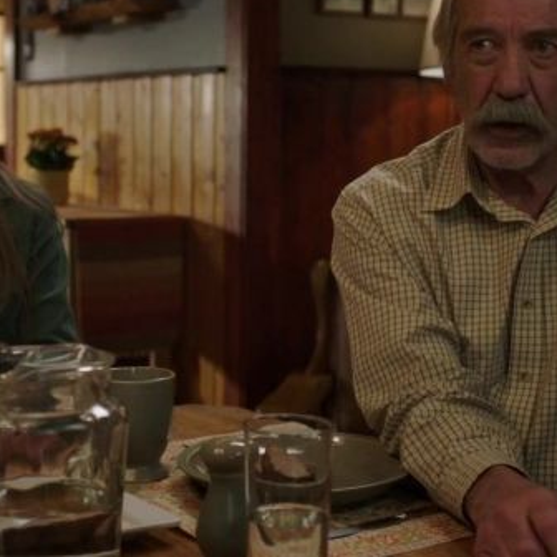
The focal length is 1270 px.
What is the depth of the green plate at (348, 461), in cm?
140.4
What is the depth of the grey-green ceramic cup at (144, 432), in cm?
137.4
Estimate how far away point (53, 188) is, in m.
4.81
